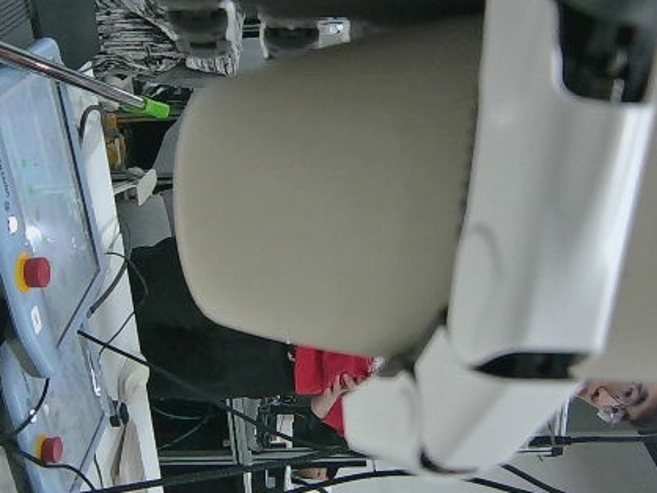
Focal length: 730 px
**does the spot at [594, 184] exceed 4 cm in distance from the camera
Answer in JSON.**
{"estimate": true}

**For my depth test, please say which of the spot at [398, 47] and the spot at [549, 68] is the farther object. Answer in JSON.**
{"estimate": "spot at [398, 47]"}

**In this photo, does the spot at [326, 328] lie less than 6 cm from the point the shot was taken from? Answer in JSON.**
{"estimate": false}

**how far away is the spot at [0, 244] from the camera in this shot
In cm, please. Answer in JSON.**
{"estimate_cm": 62.2}

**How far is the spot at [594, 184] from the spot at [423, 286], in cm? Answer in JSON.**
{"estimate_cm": 3.2}

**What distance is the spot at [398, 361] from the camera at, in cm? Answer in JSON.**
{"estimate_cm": 11.4}

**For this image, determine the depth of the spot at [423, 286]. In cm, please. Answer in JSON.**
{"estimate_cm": 10.6}

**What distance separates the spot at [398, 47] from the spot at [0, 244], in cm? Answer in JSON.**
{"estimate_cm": 59.4}

